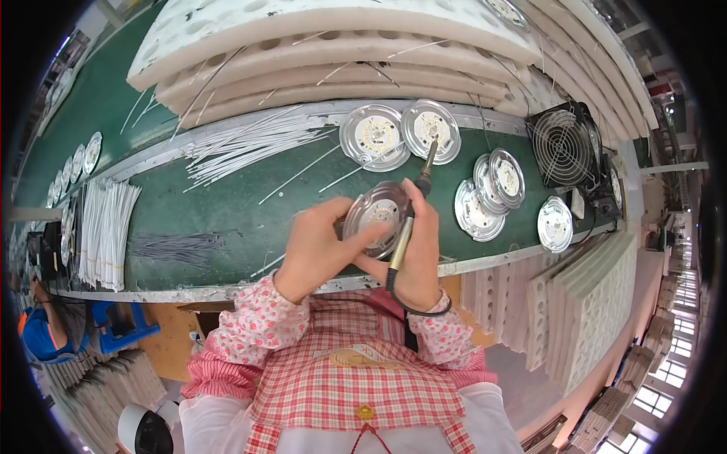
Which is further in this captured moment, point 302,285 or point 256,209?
point 256,209

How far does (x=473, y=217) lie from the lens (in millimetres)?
341

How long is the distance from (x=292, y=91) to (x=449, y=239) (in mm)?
319

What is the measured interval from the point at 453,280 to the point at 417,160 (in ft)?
3.40

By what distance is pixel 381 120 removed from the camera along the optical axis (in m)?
0.31

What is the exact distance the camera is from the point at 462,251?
13.48 inches

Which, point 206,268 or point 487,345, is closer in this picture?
point 206,268

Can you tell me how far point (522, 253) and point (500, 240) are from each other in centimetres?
5.6

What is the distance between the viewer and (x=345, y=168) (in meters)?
0.31

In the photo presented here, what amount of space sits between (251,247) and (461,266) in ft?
1.04

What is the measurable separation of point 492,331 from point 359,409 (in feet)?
3.11

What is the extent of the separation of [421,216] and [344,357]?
0.617 ft

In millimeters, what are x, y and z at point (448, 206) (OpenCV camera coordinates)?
(131, -47, 338)

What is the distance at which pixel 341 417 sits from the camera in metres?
0.17

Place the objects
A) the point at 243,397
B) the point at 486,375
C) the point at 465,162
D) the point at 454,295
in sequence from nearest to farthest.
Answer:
the point at 243,397 < the point at 486,375 < the point at 465,162 < the point at 454,295

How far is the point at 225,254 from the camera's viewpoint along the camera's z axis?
292mm

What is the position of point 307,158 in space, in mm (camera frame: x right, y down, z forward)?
(-77, -109, 305)

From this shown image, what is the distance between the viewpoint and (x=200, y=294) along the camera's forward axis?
0.932 feet

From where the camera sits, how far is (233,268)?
0.30 metres

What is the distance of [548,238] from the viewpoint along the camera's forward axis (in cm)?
35.8

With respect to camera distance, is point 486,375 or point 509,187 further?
point 509,187

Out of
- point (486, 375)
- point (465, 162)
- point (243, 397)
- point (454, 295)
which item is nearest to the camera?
point (243, 397)

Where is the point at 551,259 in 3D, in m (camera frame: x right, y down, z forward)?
(0.627, 0.075, 0.583)
